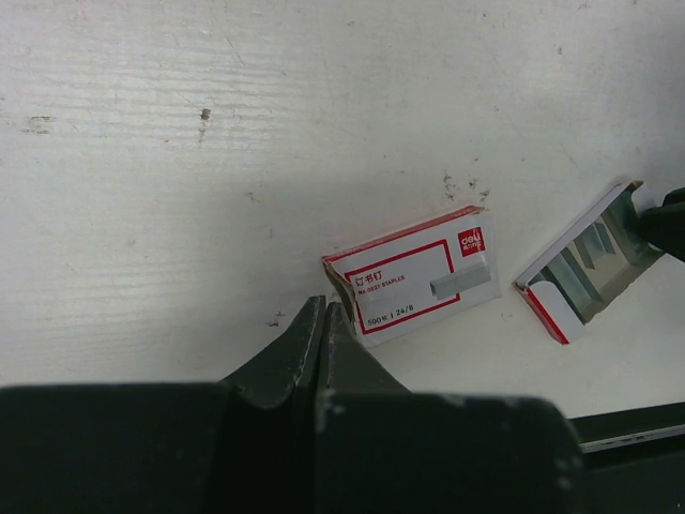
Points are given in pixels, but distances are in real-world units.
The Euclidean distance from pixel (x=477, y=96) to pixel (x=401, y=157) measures 0.040 metres.
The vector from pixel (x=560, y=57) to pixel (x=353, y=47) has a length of 0.088 metres.
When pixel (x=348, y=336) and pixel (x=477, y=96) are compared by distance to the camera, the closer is pixel (x=348, y=336).
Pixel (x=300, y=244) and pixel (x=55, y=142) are 0.089 metres apart.
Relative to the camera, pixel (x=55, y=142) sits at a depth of 0.137 metres.
